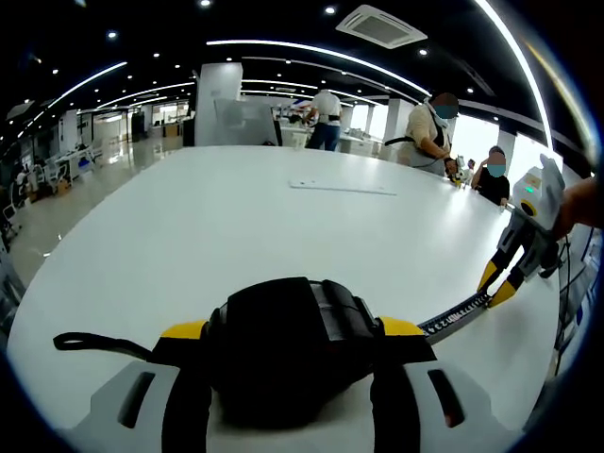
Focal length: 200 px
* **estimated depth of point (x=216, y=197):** 38.2 centimeters.
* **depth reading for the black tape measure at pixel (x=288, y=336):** 6.7 centimeters.
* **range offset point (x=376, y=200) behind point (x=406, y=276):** 23.8 centimeters.
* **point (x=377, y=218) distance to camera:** 37.4 centimeters.
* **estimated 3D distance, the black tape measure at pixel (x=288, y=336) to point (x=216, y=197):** 36.8 centimeters.
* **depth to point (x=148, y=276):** 18.1 centimeters.
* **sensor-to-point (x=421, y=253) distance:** 27.9 centimeters.
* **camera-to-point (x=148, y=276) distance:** 18.0 centimeters.
